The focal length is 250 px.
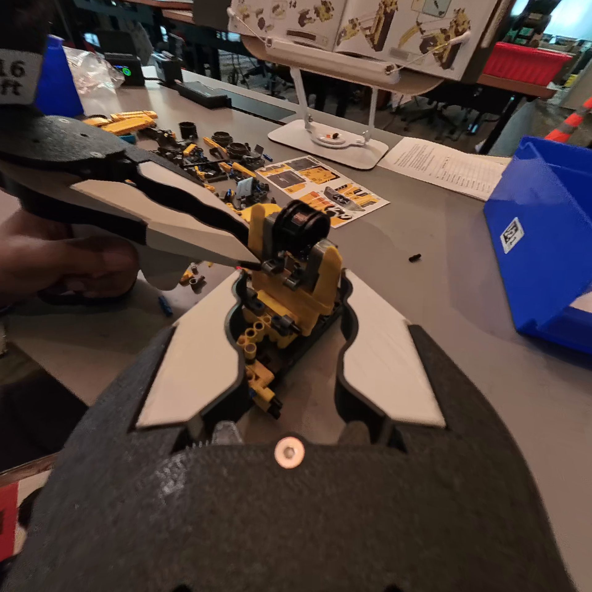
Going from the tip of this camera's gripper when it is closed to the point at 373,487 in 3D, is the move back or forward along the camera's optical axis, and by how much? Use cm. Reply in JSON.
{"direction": "back", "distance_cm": 10.6}

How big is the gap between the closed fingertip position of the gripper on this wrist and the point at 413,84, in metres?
0.38

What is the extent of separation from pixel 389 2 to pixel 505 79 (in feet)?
4.46

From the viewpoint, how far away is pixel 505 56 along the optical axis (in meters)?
1.13

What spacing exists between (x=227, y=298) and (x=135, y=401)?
0.05 meters

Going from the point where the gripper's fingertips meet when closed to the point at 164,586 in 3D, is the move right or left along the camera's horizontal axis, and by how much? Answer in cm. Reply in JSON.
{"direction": "left", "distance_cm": 2.0}

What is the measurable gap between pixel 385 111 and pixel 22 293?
164.15 inches

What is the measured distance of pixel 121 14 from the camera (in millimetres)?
1940

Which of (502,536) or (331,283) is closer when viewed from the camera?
(502,536)

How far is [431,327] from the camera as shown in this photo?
24.4cm

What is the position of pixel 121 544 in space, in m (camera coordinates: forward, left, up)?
(0.040, 0.028, -0.040)

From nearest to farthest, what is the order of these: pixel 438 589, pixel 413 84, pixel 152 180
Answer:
1. pixel 438 589
2. pixel 152 180
3. pixel 413 84

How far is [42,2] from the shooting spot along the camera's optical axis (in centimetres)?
11.8

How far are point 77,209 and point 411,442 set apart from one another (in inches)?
6.53

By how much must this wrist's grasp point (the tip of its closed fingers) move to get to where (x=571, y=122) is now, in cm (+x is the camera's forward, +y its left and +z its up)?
(179.7, -216.0, 134.9)

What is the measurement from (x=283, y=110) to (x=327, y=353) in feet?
2.20

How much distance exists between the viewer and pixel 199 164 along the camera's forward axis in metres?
0.39

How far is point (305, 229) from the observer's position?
134 mm

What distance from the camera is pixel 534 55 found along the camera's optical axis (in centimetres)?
108.9

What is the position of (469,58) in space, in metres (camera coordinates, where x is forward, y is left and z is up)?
(0.316, -0.221, 0.303)

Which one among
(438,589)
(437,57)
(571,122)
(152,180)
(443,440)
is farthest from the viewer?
(571,122)

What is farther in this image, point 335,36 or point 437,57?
point 335,36

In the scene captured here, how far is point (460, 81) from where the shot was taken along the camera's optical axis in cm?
32.8

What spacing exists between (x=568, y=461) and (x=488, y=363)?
0.254 ft

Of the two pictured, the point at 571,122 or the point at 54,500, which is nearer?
the point at 54,500

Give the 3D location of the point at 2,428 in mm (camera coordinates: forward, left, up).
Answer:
(245, 289, -131)

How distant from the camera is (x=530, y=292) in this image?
0.24 metres
